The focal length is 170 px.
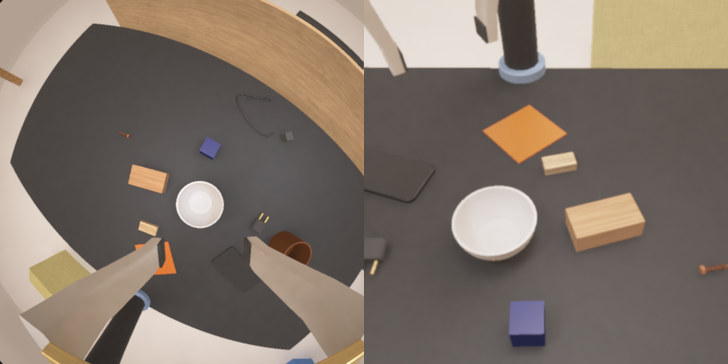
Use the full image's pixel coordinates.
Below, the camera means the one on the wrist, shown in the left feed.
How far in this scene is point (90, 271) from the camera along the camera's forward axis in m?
1.305

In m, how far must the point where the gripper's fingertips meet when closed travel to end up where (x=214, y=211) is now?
0.267

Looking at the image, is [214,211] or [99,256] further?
[99,256]

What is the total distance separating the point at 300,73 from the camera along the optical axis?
0.358 metres

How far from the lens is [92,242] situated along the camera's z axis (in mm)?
461

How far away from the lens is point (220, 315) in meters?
0.412

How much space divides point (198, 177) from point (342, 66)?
508 millimetres

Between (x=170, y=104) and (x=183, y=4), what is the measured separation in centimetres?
39.9

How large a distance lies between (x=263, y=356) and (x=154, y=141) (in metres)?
2.590

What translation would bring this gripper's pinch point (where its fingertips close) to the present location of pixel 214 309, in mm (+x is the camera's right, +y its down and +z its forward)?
(70, 344, 282)

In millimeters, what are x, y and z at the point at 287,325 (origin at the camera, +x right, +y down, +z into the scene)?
(376, 550, 379)

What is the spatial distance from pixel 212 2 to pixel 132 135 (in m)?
0.478

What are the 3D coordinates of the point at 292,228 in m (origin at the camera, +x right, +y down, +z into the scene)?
(0.301, 0.131, 0.382)

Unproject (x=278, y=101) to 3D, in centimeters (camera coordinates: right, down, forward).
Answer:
(26.6, -22.9, 38.1)

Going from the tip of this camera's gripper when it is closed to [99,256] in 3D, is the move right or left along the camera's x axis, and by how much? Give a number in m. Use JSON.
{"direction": "left", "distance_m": 0.289}

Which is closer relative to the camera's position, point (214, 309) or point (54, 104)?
point (214, 309)

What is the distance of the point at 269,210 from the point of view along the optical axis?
39.1 centimetres

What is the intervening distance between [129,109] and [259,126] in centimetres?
36.1

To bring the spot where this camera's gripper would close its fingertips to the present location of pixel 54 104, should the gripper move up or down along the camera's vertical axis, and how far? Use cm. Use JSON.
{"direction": "up", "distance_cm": 35.1}

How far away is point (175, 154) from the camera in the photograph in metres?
0.421

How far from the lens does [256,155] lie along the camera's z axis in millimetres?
394

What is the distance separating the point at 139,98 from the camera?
433mm

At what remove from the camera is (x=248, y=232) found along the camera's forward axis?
15.72 inches

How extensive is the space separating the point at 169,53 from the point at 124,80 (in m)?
0.163
